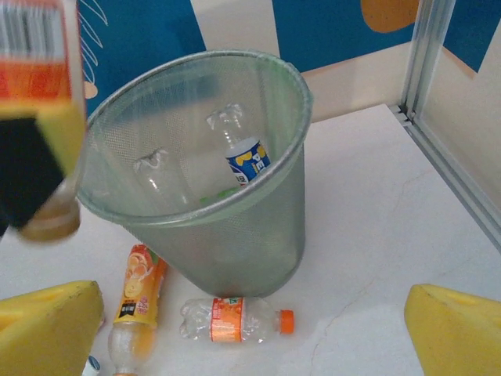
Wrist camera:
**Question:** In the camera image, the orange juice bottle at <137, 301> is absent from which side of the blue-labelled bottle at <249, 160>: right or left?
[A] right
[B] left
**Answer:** A

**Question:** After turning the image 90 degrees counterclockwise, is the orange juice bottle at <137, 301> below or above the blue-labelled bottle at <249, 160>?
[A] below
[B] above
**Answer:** A

